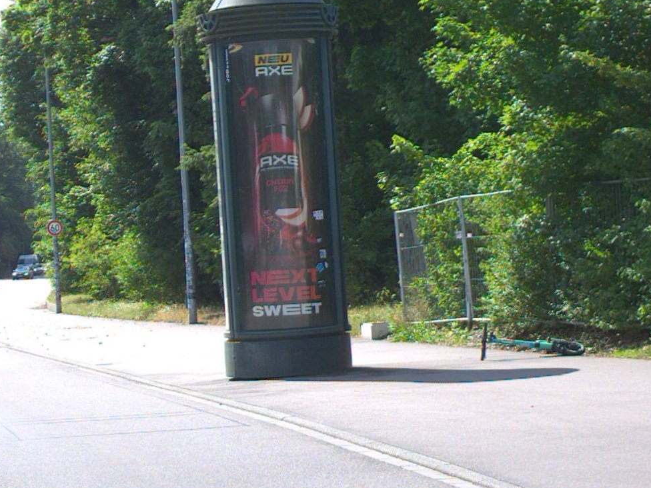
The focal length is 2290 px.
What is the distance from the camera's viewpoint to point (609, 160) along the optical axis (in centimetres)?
2866

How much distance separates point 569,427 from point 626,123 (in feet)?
36.1

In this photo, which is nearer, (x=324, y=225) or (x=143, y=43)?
(x=324, y=225)

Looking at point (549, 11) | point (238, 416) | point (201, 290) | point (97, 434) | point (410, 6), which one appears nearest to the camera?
point (97, 434)

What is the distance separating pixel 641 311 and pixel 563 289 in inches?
85.5

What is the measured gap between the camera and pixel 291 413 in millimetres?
22042

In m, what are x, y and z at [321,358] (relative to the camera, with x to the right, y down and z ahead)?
(-0.05, 1.35, 27.09)

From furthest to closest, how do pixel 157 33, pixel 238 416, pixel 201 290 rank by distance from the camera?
pixel 201 290 → pixel 157 33 → pixel 238 416

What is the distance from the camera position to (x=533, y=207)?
99.7 ft

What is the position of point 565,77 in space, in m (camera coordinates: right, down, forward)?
(2.91, -2.01, 27.97)

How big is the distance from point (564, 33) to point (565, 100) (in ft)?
4.11

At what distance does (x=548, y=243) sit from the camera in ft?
97.9

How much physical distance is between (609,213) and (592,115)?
131 centimetres

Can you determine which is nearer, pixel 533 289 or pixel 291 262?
pixel 291 262

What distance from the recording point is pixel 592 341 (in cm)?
2917

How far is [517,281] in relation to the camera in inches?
1225

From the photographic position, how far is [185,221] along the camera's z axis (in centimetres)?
6299

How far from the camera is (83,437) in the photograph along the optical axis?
67.9ft

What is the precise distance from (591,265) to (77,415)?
8.41 m

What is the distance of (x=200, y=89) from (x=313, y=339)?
27.2 metres

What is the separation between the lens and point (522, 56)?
27.7 metres

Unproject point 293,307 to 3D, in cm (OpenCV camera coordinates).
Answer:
(-39, 74, 2707)

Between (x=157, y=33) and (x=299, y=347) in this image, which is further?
(x=157, y=33)
